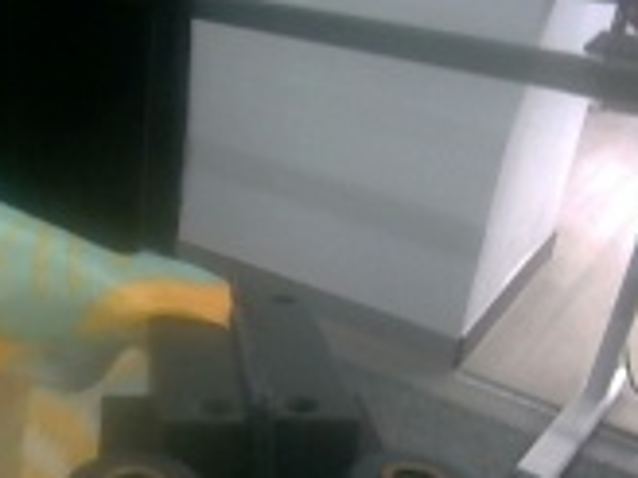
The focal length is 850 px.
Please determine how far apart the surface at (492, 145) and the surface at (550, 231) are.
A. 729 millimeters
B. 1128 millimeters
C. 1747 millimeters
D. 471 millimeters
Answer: A
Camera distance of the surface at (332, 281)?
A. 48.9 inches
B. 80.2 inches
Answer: B
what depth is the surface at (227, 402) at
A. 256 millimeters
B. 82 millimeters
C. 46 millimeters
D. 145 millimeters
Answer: B
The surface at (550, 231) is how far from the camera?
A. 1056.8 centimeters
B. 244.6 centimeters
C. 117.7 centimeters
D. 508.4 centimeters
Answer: B
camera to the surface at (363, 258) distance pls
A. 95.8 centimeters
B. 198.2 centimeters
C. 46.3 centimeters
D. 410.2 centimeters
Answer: B
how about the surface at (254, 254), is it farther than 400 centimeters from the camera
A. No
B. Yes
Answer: A
